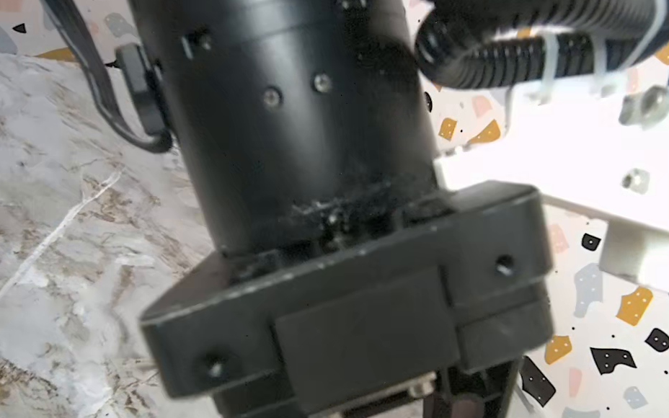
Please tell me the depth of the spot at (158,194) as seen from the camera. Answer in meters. 0.493
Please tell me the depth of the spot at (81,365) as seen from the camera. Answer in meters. 0.353
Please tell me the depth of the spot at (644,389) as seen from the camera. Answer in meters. 0.454
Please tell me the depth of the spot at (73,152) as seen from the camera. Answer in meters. 0.483
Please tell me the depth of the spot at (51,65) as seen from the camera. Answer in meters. 0.551
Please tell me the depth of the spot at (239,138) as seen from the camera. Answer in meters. 0.095
